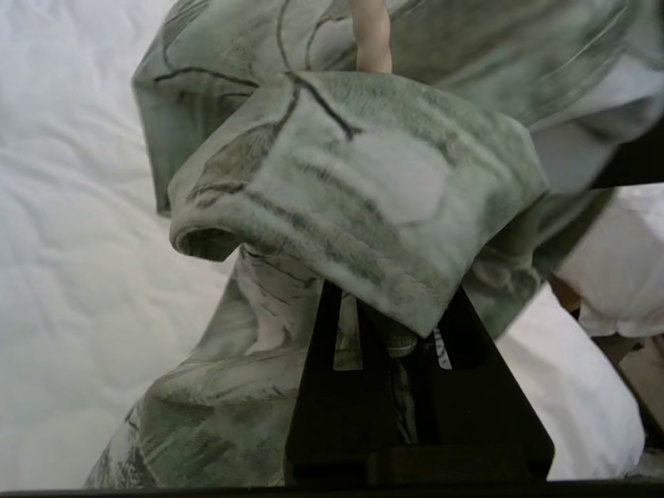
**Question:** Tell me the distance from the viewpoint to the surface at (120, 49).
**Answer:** 0.521 m

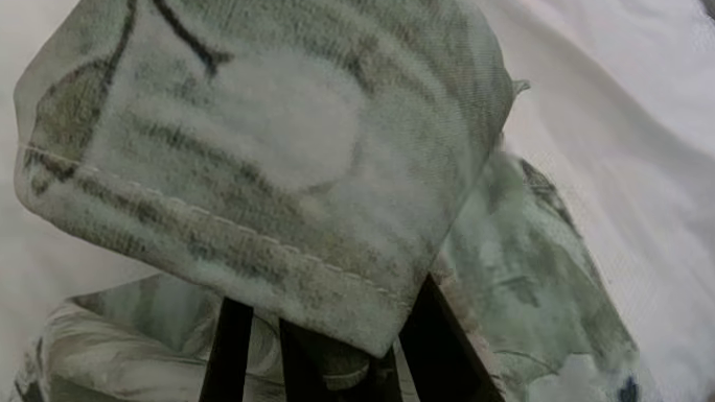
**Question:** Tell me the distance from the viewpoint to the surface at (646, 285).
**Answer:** 0.479 m

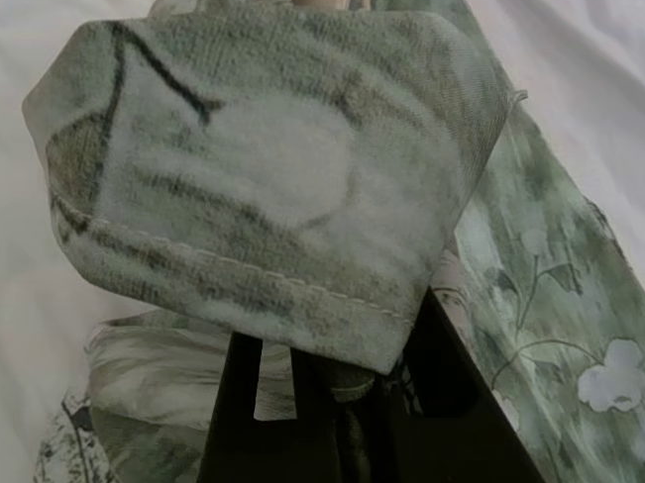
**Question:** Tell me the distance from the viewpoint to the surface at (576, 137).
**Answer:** 0.433 m

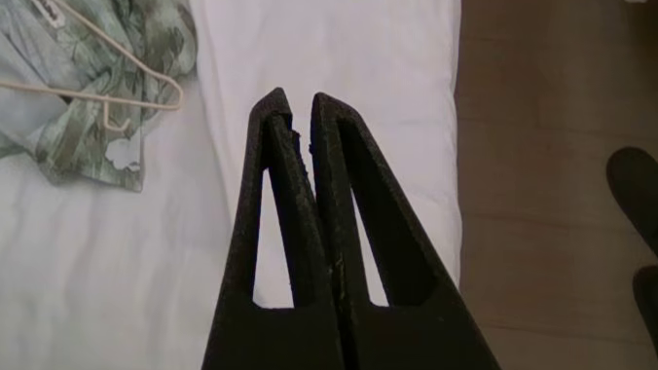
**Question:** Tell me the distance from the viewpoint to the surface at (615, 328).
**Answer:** 1.169 m

